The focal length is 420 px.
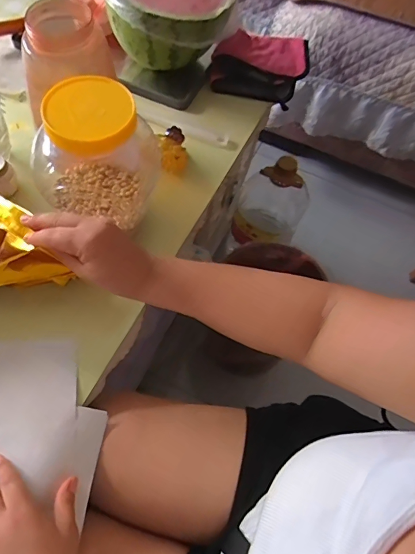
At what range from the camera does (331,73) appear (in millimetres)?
1072

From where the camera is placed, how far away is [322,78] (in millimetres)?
1091

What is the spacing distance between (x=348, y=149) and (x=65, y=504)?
1193mm

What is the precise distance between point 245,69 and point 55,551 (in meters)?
0.726

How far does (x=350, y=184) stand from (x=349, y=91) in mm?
330

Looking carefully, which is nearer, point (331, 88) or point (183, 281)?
point (183, 281)

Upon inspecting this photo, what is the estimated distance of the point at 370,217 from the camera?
4.445 ft

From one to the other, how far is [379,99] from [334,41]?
179 mm

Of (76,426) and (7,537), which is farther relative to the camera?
(76,426)

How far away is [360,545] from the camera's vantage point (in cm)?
26.5

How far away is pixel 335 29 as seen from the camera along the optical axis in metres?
1.009

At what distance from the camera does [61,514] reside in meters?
0.383

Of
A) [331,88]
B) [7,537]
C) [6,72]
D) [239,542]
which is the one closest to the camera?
[7,537]

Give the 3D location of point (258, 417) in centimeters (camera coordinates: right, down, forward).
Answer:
(6.6, 19.2, 56.7)

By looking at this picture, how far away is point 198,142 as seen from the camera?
67.6 centimetres

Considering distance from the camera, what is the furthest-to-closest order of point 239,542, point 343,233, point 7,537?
point 343,233, point 239,542, point 7,537

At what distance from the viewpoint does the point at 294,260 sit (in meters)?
0.889

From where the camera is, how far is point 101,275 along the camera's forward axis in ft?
1.388

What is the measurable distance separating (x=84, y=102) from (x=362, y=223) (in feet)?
3.596

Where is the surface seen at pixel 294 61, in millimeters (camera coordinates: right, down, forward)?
(150, -381, 789)

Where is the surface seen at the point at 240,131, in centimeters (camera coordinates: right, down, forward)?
(5.0, -23.7, 71.1)

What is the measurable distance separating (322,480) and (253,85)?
630 millimetres
